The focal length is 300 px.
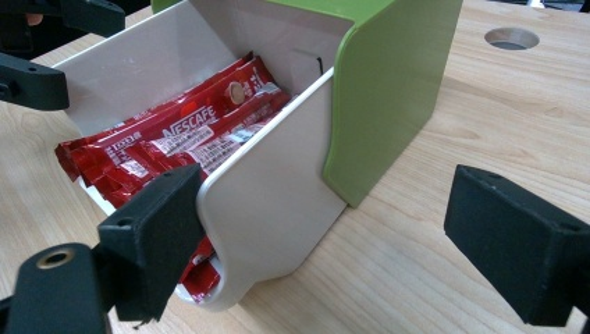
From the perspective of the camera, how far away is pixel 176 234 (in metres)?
0.07

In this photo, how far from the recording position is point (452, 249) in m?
0.18

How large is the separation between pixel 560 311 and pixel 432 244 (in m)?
0.13

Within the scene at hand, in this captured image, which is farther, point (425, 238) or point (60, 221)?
point (60, 221)

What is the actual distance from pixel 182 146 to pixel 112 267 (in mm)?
129

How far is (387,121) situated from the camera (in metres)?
0.18

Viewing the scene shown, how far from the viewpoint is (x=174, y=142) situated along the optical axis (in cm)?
18.4

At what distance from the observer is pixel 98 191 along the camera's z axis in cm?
16.9

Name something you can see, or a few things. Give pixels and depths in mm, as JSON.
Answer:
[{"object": "sachets", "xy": [188, 131], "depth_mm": 191}]

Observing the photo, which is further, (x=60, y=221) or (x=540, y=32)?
(x=540, y=32)

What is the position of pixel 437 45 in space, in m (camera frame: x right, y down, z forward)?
(0.090, -0.076, 0.189)

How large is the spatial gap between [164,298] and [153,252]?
13 millimetres

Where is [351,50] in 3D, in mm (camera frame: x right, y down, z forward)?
(22, -44, 114)

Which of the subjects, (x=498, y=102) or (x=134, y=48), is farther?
(x=498, y=102)

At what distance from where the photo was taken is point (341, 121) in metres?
0.13

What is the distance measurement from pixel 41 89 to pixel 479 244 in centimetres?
19.1

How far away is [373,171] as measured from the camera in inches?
7.85

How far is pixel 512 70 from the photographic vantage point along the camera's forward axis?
0.29m
